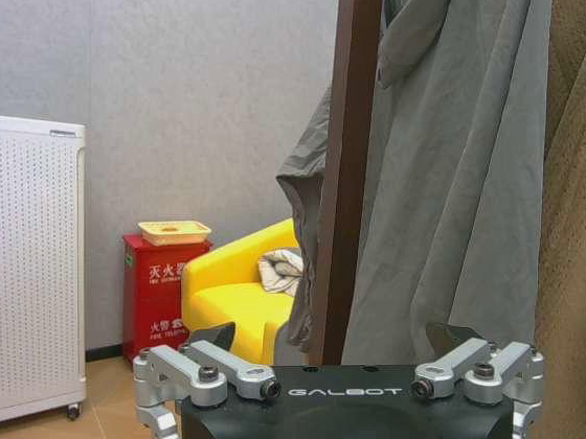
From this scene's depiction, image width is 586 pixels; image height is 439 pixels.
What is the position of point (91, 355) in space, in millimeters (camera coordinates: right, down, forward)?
(-910, 619, 1870)

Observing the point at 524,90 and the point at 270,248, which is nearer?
the point at 524,90

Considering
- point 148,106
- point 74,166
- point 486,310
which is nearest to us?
point 486,310

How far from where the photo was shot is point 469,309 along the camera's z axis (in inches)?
10.85

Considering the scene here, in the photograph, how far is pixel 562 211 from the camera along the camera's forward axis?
29.4 centimetres

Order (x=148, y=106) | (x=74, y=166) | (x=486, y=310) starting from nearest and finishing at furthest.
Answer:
(x=486, y=310), (x=74, y=166), (x=148, y=106)

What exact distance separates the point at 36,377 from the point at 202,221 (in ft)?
3.166

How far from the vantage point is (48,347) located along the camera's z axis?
1434 millimetres

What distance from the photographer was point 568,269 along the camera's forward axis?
11.35 inches

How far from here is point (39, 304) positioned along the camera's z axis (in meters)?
1.402

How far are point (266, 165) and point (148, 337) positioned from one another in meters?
1.048

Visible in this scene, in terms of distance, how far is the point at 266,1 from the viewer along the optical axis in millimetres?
2113

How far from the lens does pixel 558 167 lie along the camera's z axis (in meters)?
0.299

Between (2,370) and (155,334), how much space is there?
588mm

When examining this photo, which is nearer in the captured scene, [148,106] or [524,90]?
[524,90]

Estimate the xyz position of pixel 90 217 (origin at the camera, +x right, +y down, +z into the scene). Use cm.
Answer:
(-87.7, -0.5, 182.1)

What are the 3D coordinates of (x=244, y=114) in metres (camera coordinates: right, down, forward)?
(-0.247, -0.537, 2.147)

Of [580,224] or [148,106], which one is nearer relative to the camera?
[580,224]

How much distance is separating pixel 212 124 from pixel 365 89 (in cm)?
173.3

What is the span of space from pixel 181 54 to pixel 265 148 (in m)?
0.609

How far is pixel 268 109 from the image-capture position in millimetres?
2221

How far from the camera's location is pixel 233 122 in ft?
6.956

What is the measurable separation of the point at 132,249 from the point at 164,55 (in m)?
0.871
